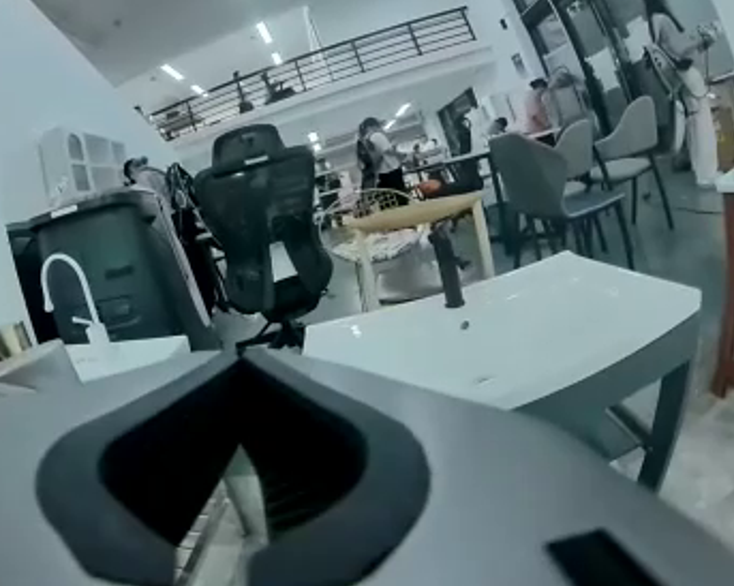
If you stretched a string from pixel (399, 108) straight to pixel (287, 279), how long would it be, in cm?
581.7 centimetres.
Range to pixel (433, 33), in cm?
513.7 centimetres.
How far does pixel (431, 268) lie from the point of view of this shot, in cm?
123.0 centimetres.
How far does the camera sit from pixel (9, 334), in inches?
4.5 inches.
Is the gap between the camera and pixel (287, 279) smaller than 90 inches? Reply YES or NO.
YES.
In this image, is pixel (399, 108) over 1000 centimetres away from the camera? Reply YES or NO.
NO.
